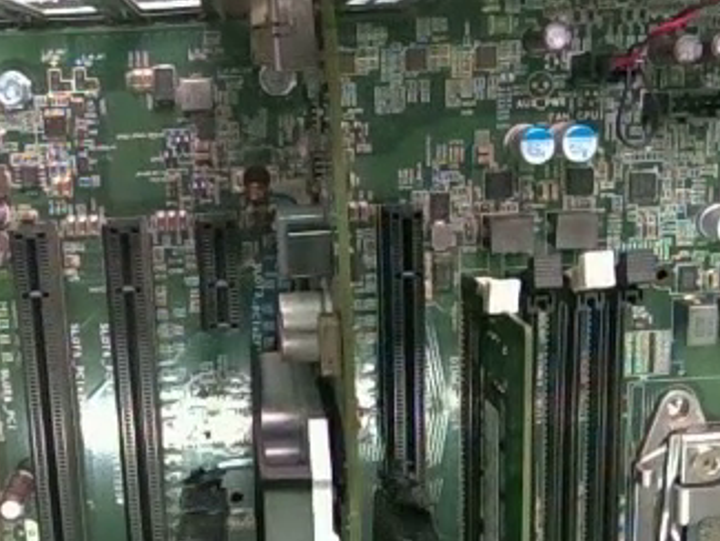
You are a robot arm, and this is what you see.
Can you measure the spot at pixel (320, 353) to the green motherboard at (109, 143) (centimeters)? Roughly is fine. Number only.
8
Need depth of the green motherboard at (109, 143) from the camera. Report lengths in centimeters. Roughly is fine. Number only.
19
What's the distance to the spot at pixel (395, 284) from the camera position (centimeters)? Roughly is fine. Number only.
20
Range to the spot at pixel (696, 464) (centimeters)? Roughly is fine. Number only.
22
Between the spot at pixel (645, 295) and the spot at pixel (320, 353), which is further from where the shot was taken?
spot at pixel (645, 295)
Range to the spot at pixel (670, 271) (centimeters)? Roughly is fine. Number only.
21
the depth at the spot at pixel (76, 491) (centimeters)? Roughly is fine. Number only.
20
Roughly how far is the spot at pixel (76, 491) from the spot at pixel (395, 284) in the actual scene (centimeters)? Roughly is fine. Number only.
9
